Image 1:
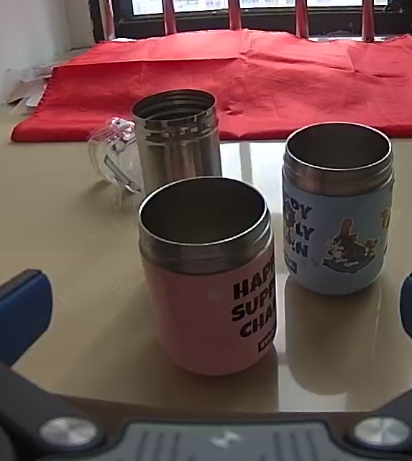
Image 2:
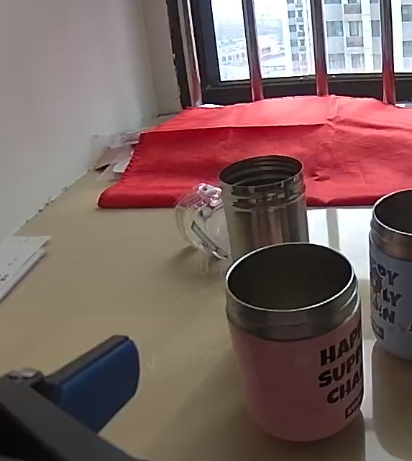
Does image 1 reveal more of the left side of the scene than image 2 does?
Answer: No.
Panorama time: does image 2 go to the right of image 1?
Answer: No.
